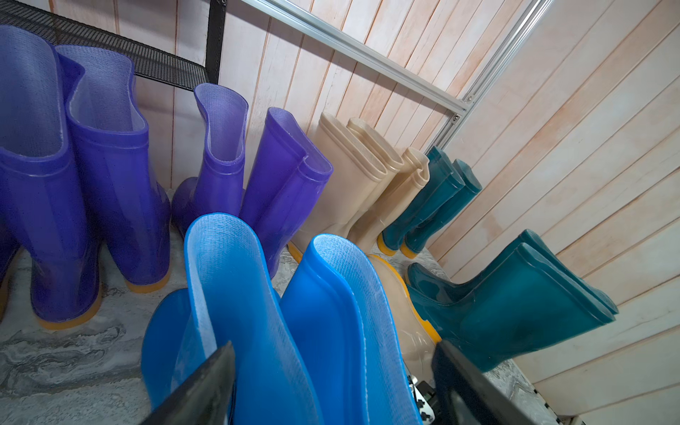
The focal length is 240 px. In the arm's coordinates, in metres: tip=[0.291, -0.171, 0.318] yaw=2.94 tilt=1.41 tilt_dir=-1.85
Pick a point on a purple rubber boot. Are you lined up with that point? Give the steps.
Purple rubber boot: at (128, 204)
Going straight down, the gripper lands at: (300, 392)
Error right in the picture ≈ -0.171 m
Error up in the picture ≈ 0.148 m
Picture right, in the arm's axes = (cos(yaw), sin(yaw)) = (cos(2.94), sin(2.94)) = (-0.980, 0.200)
Picture up, in the arm's axes = (-sin(yaw), cos(yaw)) = (-0.200, -0.980)
Move = error right × picture right + error up × picture up = -0.171 × (-0.980, 0.200) + 0.148 × (-0.200, -0.980) = (0.138, -0.179) m
New position = tip + move = (0.291, -0.171) + (0.138, -0.179) = (0.429, -0.350) m
Length of the move = √(0.138² + (-0.179)²) = 0.226 m
Lined up (within 0.02 m)? 0.226 ≥ 0.02, so no
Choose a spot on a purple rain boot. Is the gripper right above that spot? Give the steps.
Purple rain boot: at (291, 171)
Going straight down, the gripper lands at: (300, 392)
Error right in the picture ≈ -0.032 m
Error up in the picture ≈ 0.234 m
Picture right, in the arm's axes = (cos(yaw), sin(yaw)) = (cos(2.94), sin(2.94)) = (-0.980, 0.200)
Picture up, in the arm's axes = (-sin(yaw), cos(yaw)) = (-0.200, -0.980)
Move = error right × picture right + error up × picture up = -0.032 × (-0.980, 0.200) + 0.234 × (-0.200, -0.980) = (-0.015, -0.236) m
New position = tip + move = (0.291, -0.171) + (-0.015, -0.236) = (0.276, -0.407) m
Length of the move = √((-0.015)² + (-0.236)²) = 0.236 m
Lined up (within 0.02 m)? 0.236 ≥ 0.02, so no
